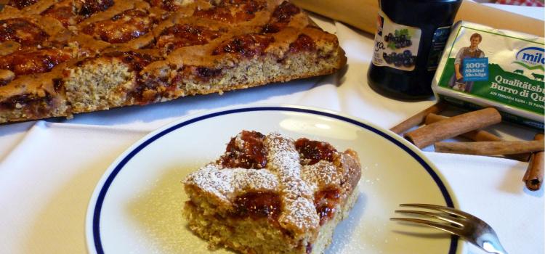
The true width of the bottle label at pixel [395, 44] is 0.045 meters.
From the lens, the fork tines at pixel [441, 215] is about 0.325 meters away.
